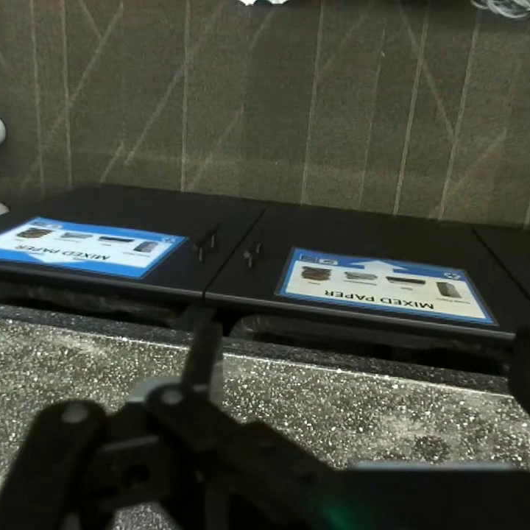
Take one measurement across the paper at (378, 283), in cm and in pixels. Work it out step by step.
Real size: about 28.2 cm
Endpoints: (286, 271), (479, 297)
Apparent size = sqrt((479 - 286)^2 + (297 - 271)^2) = 195 px
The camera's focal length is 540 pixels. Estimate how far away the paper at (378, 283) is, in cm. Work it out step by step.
Distance = focal length * real size / apparent size = 540 * 28.2 / 195 = 78.1 cm
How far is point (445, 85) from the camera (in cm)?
121.8
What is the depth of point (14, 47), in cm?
133.7
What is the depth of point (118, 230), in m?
0.956
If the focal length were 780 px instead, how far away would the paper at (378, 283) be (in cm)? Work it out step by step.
Distance = focal length * real size / apparent size = 780 * 28.2 / 195 = 112.8 cm
